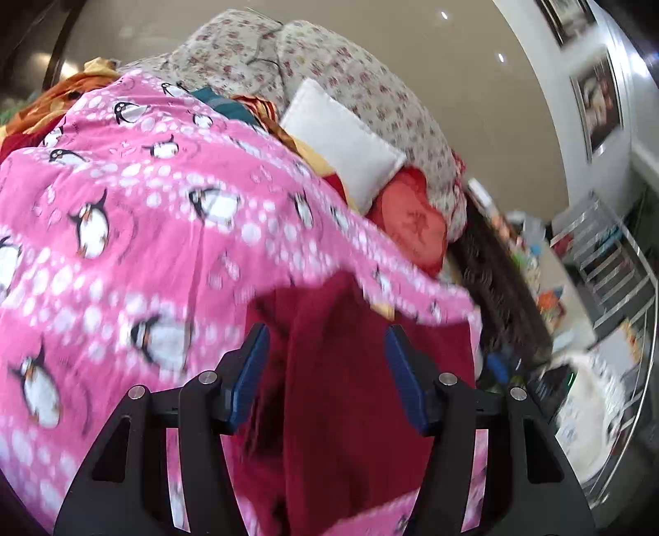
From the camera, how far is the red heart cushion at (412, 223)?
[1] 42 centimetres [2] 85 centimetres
[2]
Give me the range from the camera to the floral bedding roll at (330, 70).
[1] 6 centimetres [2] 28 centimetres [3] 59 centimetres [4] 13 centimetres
[3]
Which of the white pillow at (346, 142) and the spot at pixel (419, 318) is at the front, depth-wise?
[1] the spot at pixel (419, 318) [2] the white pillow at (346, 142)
[1]
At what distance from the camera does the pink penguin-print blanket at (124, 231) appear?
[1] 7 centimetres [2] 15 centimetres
[2]
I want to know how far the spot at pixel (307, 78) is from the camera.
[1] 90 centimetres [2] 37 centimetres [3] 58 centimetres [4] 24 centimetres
[3]
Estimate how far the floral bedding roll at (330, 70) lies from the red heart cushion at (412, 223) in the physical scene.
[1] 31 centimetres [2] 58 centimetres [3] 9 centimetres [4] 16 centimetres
[2]
